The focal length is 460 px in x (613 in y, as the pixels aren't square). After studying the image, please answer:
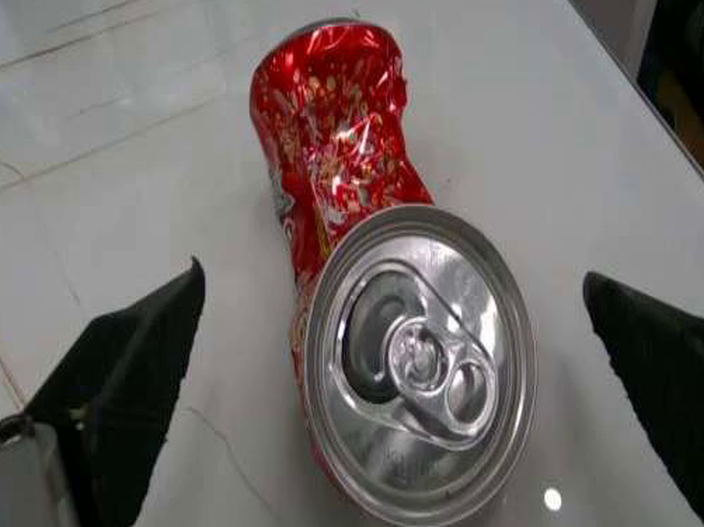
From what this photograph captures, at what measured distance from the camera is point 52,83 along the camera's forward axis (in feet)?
0.93

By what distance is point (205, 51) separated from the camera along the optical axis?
27.5 centimetres

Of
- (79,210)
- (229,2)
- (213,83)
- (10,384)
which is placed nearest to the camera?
(10,384)

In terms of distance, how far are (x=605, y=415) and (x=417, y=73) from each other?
5.88 inches

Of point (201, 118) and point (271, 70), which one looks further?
point (201, 118)

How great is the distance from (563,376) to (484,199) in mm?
61

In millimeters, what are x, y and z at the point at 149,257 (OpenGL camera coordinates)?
(-83, 2, -184)

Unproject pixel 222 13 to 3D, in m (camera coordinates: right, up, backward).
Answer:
(-0.085, 0.123, -0.298)

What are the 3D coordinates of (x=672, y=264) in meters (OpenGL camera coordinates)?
(0.103, 0.000, -0.146)

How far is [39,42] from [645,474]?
395 millimetres

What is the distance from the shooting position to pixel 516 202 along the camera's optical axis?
6.69 inches

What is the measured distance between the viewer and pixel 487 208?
0.562ft

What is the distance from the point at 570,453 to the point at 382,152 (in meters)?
0.09

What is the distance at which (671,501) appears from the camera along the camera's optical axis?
110 millimetres

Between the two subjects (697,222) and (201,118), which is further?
(201,118)

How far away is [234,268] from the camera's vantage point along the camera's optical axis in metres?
0.17

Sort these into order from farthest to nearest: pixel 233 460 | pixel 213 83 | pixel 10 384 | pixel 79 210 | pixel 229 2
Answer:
1. pixel 229 2
2. pixel 213 83
3. pixel 79 210
4. pixel 10 384
5. pixel 233 460

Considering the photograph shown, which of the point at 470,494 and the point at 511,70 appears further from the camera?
the point at 511,70

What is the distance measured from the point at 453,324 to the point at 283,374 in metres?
0.06

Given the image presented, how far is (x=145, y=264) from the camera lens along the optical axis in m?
0.18

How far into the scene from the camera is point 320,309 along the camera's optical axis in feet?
0.37

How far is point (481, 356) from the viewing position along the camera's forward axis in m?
0.12
